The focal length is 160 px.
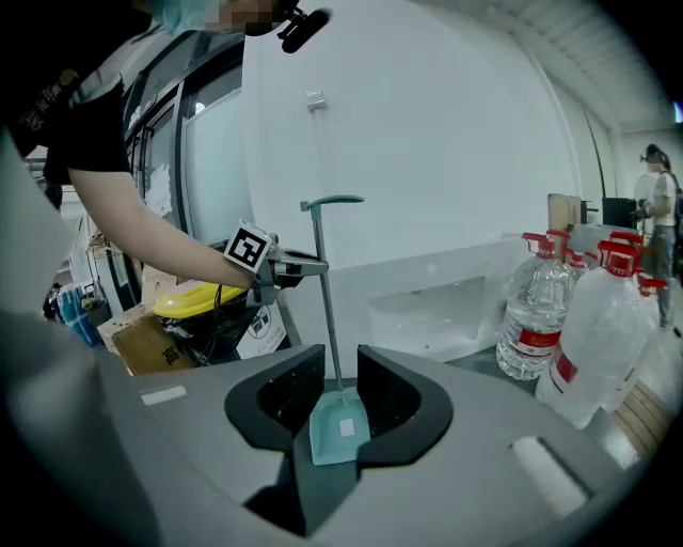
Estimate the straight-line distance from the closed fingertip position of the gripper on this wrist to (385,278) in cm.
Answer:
41.0

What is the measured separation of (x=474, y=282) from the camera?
0.476m

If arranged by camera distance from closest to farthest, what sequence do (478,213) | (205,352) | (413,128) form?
(205,352)
(413,128)
(478,213)

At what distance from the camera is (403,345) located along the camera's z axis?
0.583 meters

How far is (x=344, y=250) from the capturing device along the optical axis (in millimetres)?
675

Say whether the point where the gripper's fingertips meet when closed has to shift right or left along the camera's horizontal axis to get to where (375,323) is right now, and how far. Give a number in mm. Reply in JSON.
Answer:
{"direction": "right", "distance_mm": 124}

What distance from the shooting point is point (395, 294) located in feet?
1.655

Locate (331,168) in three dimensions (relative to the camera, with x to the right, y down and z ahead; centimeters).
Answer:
(-4.4, -41.0, 59.1)

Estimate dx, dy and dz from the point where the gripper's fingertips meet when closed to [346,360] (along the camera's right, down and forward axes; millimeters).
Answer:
(24, 316, 495)

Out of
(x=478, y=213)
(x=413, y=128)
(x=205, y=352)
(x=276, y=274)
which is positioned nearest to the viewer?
(x=276, y=274)

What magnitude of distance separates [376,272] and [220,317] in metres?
0.442

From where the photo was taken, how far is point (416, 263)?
0.469 metres

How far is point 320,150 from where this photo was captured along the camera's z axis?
0.573 meters

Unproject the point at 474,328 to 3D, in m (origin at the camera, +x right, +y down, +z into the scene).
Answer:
(0.546, 0.244, 0.535)

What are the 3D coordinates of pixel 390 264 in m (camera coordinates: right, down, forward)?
(0.145, -0.015, 0.476)

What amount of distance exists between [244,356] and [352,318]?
359mm

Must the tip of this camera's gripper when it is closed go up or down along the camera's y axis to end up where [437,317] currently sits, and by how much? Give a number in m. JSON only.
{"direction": "down", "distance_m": 0.128}

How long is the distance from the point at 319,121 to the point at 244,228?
0.641m

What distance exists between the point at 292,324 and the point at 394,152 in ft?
2.676

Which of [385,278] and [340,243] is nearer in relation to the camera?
[385,278]

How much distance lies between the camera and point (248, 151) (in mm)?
574

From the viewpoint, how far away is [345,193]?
2.019ft

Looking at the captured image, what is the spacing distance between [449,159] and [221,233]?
1458mm

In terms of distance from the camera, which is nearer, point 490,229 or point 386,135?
point 386,135

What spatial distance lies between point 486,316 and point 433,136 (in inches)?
30.96

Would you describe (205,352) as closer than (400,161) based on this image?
Yes

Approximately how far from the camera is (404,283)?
491 mm
